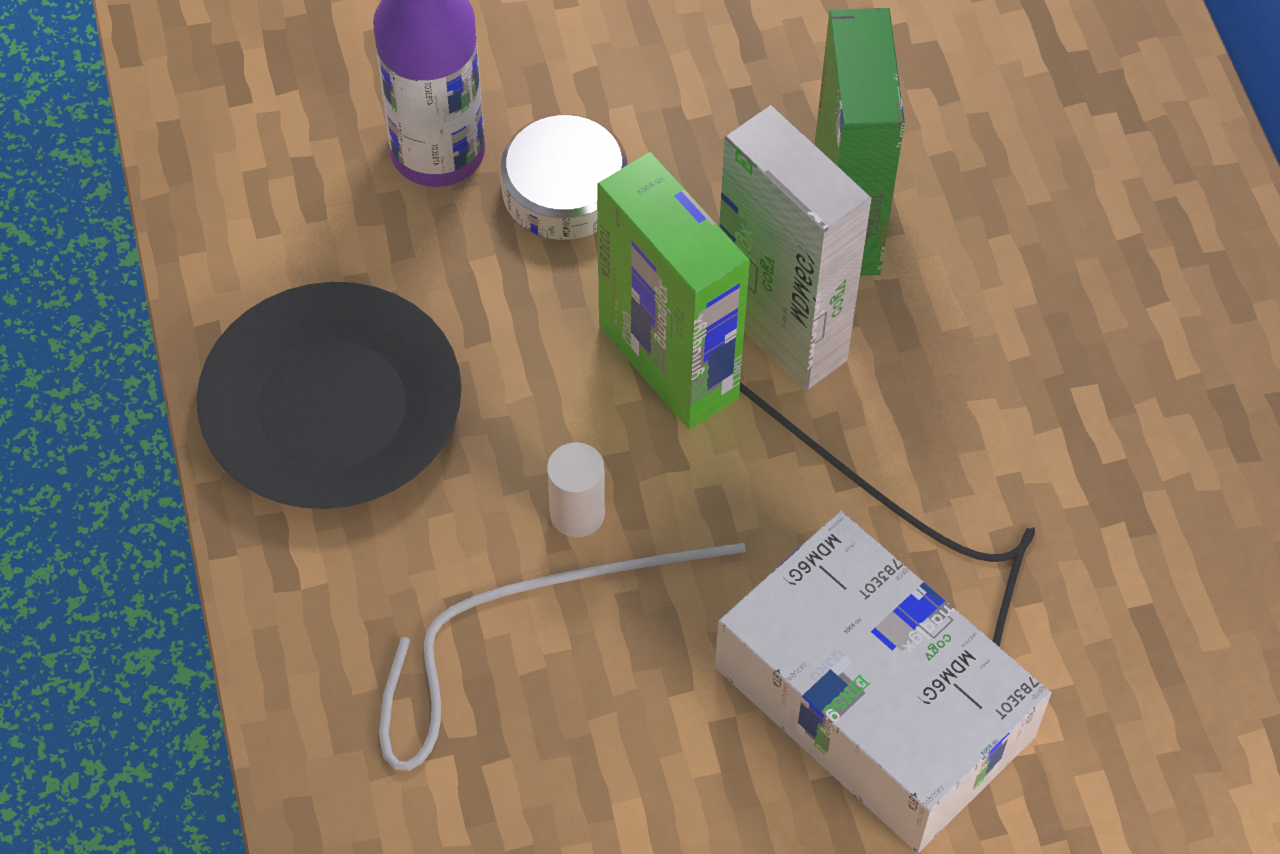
depth of the box at (671, 289)
Options: 1.5 m | 0.7 m
1.5 m
depth from camera for pixel (285, 345)
Options: 3.3 m | 1.6 m
1.6 m
The plate at (329, 395) — depth?
Options: 3.3 m | 1.6 m
1.6 m
As seen in the photo, which lies farther from the camera: pixel (147, 383) or pixel (710, 319)?
Options: pixel (147, 383) | pixel (710, 319)
pixel (147, 383)
How far away from the viewer does the cylinder at (576, 489) sit?
Options: 2.3 m | 1.5 m
1.5 m
does pixel (255, 562) sit further than 3.9 m away from the lens
Options: Yes | No
No
Quick check: how far is the cylinder at (576, 489) from pixel (147, 383)?
Options: 1.0 m | 3.9 m | 1.9 m
1.0 m
